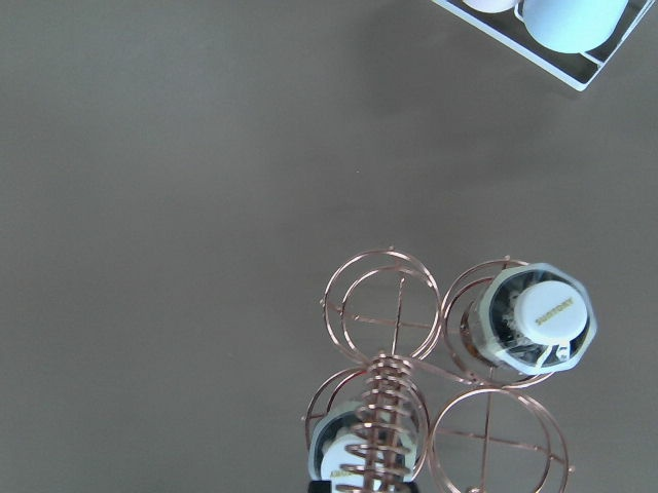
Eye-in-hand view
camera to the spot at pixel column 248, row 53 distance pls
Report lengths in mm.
roughly 564 mm

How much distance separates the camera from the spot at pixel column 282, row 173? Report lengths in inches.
roughly 21.6 in

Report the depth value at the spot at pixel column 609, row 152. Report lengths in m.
roughly 0.464 m

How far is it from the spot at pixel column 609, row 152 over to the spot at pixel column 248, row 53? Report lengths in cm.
roughly 40.5 cm

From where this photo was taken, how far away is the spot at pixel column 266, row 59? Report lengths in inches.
roughly 22.0 in

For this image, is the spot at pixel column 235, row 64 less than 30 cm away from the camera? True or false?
false

